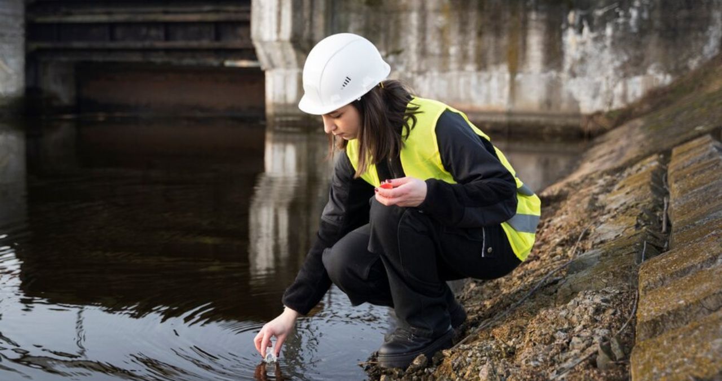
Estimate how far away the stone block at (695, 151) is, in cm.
476.2
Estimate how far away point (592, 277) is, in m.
2.86
